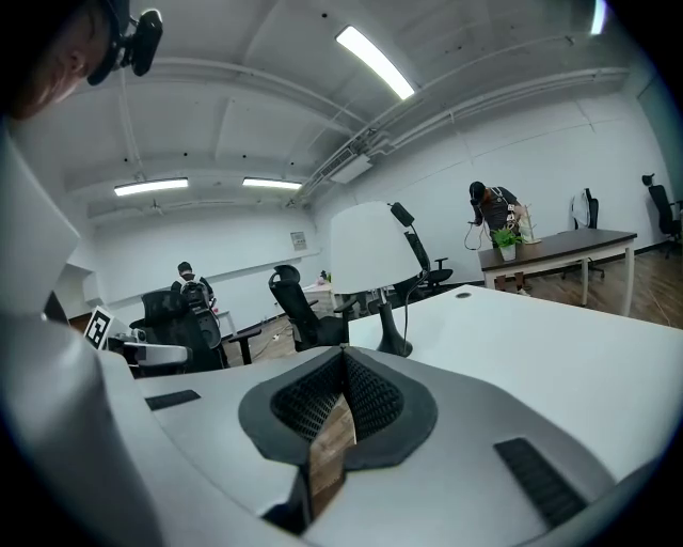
The real-world distance between the lamp at (x=368, y=247) and the spot at pixel (x=415, y=147) is approximately 3.63 m.
From the lens, the lamp at (x=368, y=247) is about 0.31 m away.
The distance from the camera to the spot at pixel (x=267, y=279) minus the distance to the spot at pixel (x=338, y=174) comes out to 0.69 m.
Between the spot at pixel (x=267, y=279) and the spot at pixel (x=243, y=192), the distance is 2.28 m.
Between the spot at pixel (x=223, y=165) and the spot at pixel (x=243, y=192), the more distant from the lens is the spot at pixel (x=243, y=192).
Of the spot at pixel (x=279, y=253) and the spot at pixel (x=415, y=147), the more distant from the viewpoint is the spot at pixel (x=279, y=253).
The spot at pixel (x=241, y=262) sits 3.58 m from the camera.
